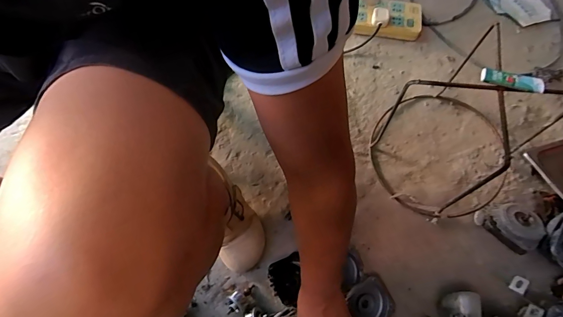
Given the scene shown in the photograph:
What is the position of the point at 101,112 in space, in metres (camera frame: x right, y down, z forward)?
(-0.116, -0.029, 0.212)

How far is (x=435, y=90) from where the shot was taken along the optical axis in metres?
0.77

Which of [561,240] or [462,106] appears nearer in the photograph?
[561,240]

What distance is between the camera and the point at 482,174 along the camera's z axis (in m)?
0.70

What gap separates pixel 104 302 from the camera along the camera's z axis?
0.537 ft

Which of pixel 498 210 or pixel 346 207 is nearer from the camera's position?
pixel 346 207

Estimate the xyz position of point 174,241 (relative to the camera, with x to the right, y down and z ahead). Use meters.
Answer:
(-0.065, 0.050, 0.201)

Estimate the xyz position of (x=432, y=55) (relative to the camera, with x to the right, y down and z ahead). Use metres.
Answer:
(0.369, -0.253, 0.806)

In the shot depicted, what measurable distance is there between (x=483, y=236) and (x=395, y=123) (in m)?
0.29

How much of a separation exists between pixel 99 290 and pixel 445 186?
69.8 cm

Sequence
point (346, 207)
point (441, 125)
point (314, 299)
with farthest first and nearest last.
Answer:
point (441, 125)
point (314, 299)
point (346, 207)

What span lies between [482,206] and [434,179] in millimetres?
105

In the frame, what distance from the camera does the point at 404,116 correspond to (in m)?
0.77

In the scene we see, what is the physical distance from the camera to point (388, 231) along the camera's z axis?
2.202 feet

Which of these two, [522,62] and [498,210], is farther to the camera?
[522,62]

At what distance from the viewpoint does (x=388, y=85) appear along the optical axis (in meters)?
0.80

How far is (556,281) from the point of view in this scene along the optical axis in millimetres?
601

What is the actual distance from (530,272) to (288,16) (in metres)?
0.72

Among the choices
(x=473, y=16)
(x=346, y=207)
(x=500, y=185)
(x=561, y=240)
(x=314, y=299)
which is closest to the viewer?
(x=346, y=207)

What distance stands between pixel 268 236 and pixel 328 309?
25.2 cm

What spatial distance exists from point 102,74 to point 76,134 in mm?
60

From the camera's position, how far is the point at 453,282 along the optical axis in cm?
62.1

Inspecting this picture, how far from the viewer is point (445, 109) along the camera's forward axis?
75.6 cm
